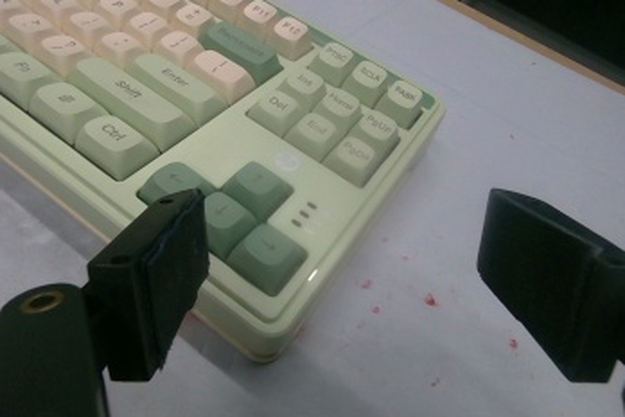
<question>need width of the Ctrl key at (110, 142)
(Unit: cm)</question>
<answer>2.3</answer>
